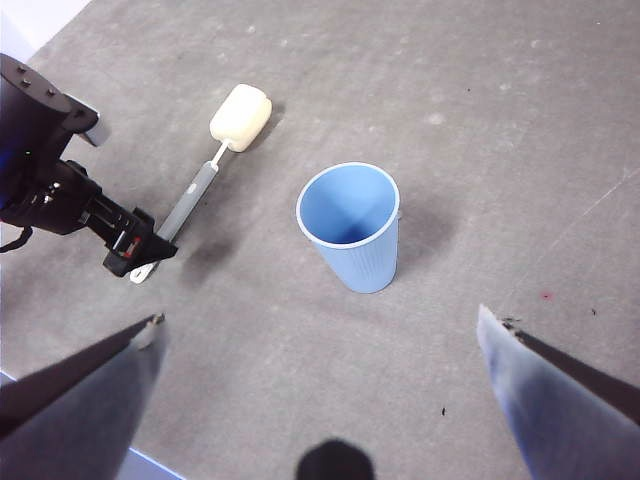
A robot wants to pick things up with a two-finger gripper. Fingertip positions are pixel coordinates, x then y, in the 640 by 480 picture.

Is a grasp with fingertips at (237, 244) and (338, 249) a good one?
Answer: No

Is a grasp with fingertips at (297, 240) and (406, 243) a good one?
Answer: Yes

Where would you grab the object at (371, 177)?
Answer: [[300, 239], [405, 207]]

